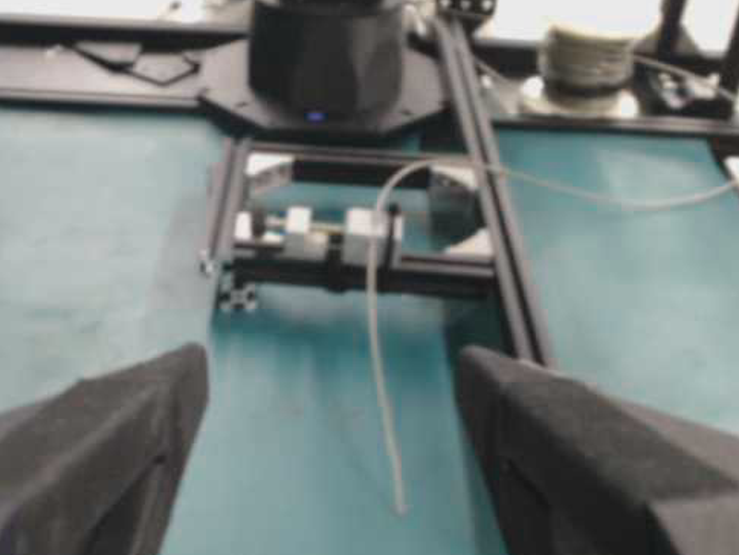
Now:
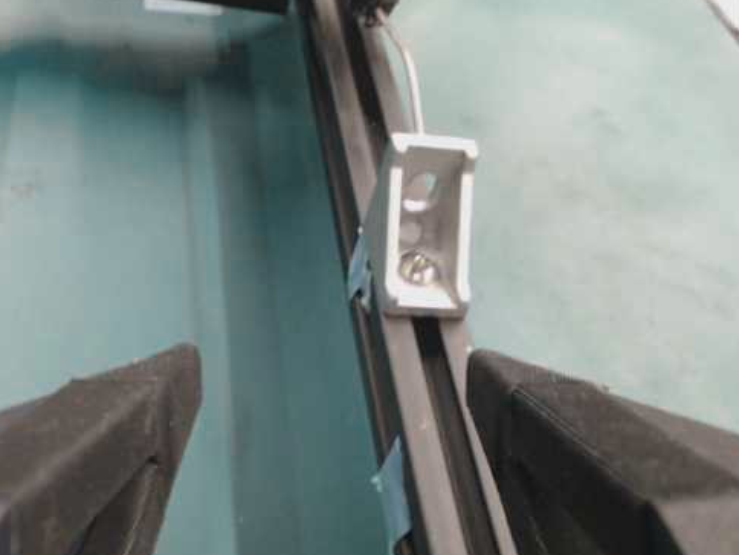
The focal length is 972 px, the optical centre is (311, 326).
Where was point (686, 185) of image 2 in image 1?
out of view
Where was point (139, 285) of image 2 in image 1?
[415, 469]
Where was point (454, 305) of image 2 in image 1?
hidden
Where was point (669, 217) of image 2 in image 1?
[731, 424]
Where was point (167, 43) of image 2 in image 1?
[416, 319]
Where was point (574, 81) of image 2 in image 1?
[675, 330]
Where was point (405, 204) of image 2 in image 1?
hidden
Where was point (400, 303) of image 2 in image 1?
hidden
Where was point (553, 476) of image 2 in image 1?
on the gripper
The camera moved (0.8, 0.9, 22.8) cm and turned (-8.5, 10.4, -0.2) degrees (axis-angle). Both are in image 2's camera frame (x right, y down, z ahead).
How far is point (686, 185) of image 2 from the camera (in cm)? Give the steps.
Match in image 1: out of view, so can't triangulate
Depth ≈ 33.6 cm
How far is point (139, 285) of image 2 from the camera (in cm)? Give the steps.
Match in image 1: (415, 469)
Lens distortion: small
With the camera's turn undone = (415, 469) rotated by (8.5, -10.4, 0.2) degrees = (237, 323)
Shift in x = 237 - 139 = 98 px
Pixels from centre = 237 - 311 = -74 px
Depth = (focal length * move right - pixels from centre * move ahead) / shift = (972 * 0.8 - (-74) * 22.8) / 98 = (777.6 - (-1687.2)) / 98 = 2464.8 / 98 = 25.2 cm
